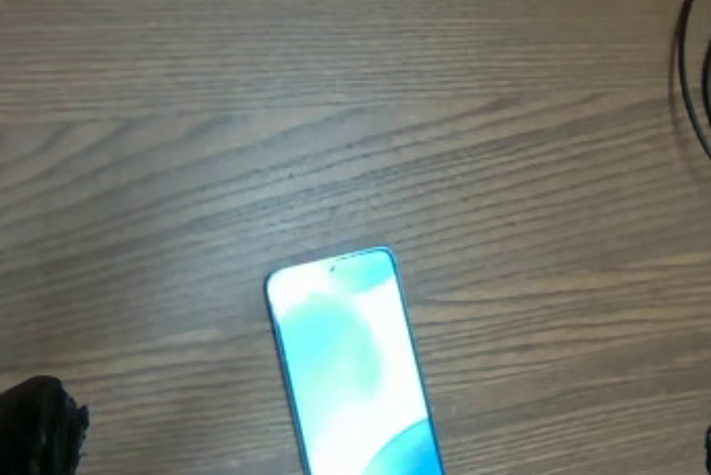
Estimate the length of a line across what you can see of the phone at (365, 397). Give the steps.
True size ~ 7.4 cm
Opposite edges: (292, 415), (421, 385)
Size in the image = sqrt((421 - 292)**2 + (415 - 385)**2) = 132 px
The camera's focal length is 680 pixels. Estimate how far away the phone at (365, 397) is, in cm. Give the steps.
Distance = focal length * true size / size in the image = 680 * 7.4 / 132 = 38.1 cm
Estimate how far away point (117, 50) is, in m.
0.38
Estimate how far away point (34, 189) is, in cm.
35.0
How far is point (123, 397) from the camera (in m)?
0.35
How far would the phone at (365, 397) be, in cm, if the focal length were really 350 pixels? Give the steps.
Distance = focal length * true size / size in the image = 350 * 7.4 / 132 = 19.6 cm
